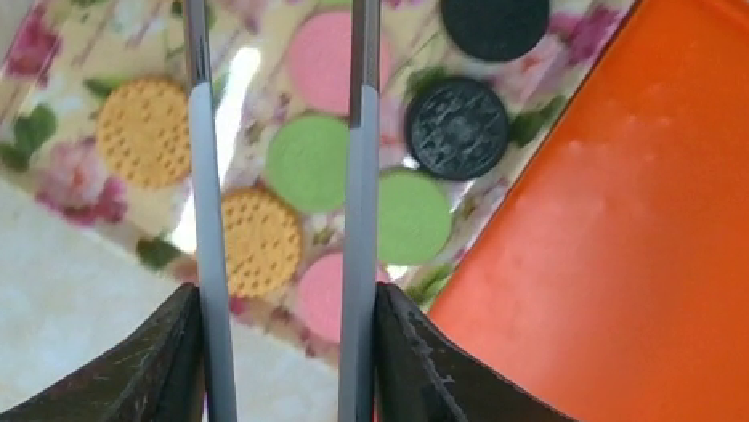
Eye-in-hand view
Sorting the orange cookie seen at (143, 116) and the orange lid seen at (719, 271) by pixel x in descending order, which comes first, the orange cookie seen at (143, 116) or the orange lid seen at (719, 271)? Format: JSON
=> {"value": "the orange lid"}
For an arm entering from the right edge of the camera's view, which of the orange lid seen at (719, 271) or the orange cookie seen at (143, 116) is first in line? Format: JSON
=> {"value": "the orange lid"}
